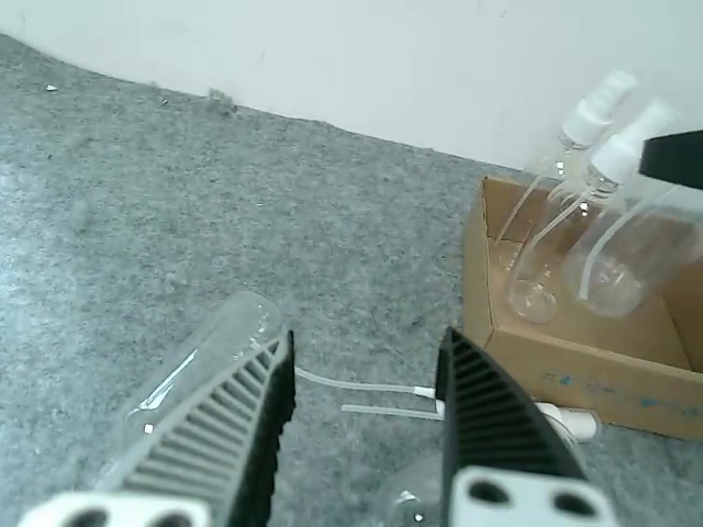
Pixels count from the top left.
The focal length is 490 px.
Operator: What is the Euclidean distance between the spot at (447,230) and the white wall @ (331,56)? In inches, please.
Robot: Looks like 7.9 inches.
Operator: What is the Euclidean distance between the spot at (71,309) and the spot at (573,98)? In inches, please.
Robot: Looks like 17.0 inches.
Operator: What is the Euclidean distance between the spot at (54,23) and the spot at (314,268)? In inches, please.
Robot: Looks like 15.6 inches.
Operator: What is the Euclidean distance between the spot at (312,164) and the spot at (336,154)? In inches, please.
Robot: Looks like 1.2 inches.
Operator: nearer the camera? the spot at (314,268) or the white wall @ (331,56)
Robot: That's the spot at (314,268).
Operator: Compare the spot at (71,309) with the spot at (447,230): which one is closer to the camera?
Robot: The closer one is the spot at (71,309).
